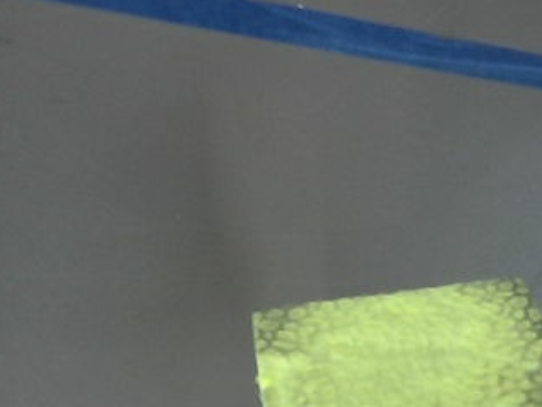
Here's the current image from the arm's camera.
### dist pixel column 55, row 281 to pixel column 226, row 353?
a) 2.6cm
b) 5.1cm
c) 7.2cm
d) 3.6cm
b) 5.1cm

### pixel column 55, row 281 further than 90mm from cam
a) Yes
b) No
a) Yes

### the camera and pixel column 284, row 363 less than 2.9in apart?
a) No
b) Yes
a) No

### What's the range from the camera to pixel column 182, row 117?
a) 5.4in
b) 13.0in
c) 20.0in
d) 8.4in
d) 8.4in

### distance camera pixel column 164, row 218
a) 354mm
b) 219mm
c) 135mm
b) 219mm

